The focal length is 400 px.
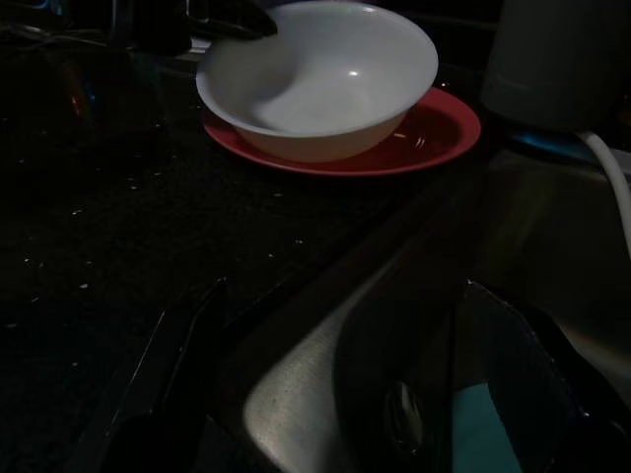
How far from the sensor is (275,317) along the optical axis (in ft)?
0.617

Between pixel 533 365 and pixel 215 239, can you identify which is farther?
pixel 215 239

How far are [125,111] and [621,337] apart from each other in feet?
1.639

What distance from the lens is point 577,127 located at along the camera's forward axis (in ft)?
1.121

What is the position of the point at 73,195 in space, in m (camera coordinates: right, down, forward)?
(-0.145, -0.022, 0.238)

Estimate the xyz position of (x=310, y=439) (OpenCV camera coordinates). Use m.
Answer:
(-0.002, 0.084, 0.161)

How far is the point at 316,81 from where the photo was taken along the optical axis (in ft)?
1.079

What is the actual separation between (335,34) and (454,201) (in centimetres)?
16.4

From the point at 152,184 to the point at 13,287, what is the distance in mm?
98

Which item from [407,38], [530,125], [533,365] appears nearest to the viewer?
[533,365]

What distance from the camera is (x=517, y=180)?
1.176 ft

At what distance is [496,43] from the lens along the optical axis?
35.9 centimetres

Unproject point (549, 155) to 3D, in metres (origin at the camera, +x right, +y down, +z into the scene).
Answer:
(0.216, -0.071, 0.366)

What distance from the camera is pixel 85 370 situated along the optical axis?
0.142m

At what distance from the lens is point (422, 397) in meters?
0.342

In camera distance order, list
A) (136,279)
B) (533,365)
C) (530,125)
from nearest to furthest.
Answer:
1. (533,365)
2. (136,279)
3. (530,125)

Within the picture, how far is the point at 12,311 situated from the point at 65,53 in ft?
1.517

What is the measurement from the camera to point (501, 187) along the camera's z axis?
0.358 meters

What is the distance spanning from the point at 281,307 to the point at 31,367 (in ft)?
0.325

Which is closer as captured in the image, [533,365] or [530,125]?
[533,365]

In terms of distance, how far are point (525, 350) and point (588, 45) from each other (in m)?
0.326

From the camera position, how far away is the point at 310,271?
20.5 centimetres

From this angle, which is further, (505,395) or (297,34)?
(297,34)
